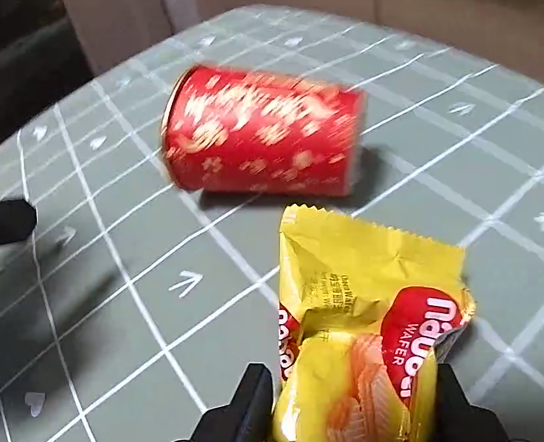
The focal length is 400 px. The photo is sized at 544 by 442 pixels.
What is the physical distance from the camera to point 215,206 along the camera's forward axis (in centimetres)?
21.1

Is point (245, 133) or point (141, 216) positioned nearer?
point (245, 133)

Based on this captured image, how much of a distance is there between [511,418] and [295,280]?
89 millimetres

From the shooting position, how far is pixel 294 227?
4.51 inches

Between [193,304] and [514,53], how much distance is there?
292 mm

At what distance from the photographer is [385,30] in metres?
0.340

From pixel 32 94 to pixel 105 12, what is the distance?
0.536m

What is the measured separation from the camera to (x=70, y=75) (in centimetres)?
104.6

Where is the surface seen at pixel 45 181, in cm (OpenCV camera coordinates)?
(-18.2, -3.6, 28.4)

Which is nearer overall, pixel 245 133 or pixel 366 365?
pixel 366 365

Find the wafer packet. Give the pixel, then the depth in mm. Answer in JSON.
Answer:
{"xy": [364, 388], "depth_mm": 93}

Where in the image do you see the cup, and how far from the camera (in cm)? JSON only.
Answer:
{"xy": [263, 138], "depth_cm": 16.6}

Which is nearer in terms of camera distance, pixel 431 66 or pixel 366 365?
pixel 366 365

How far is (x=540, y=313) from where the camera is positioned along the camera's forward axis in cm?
12.8

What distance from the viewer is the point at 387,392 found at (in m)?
0.090

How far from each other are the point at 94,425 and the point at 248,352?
0.247ft

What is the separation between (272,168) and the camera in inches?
6.79

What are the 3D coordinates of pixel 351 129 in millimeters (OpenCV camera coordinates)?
(32, -38, 160)

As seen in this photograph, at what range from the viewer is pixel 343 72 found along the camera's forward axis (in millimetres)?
289
